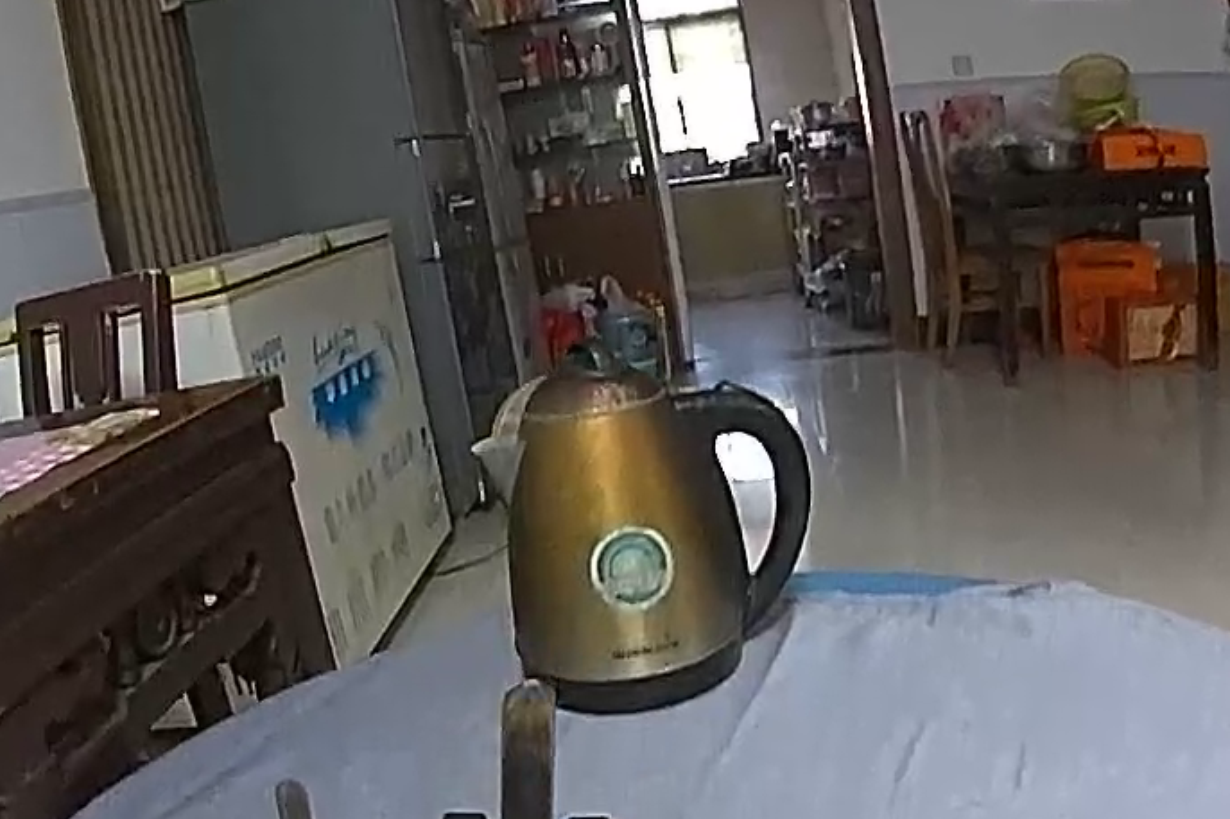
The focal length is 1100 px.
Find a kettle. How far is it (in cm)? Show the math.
Location: (637, 599)
Edges: (637, 709), (673, 390)
Size in pixels = √((673 − 637)² + (709 − 390)²) = 321 px
Real size ≈ 20.9 cm
Depth = focal length × real size ÷ size in pixels = 1100 × 20.9 ÷ 321 = 71.6 cm
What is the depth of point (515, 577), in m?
0.75
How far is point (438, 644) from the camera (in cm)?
87.9
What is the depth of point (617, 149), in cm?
455.3
